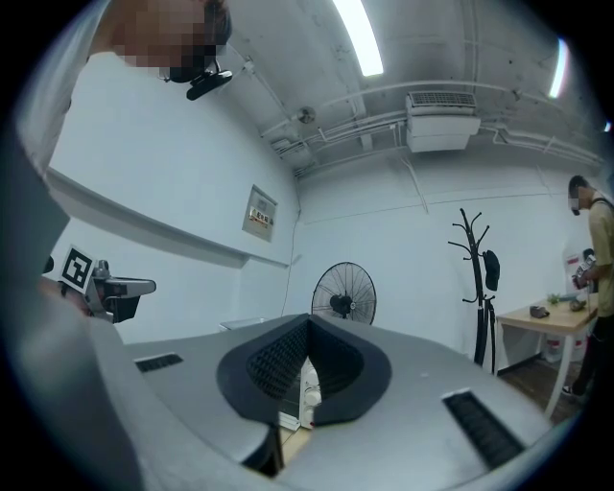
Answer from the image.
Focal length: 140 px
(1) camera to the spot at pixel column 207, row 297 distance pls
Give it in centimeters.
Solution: 107.5 centimeters
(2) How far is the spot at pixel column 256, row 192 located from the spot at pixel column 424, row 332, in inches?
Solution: 94.6 inches
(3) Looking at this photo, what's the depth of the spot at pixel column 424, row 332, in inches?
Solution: 42.5 inches
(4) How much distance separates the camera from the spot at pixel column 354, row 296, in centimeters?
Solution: 123.0 centimeters
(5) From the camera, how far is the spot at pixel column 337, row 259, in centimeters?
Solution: 177.2 centimeters
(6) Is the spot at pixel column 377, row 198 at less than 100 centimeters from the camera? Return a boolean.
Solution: false
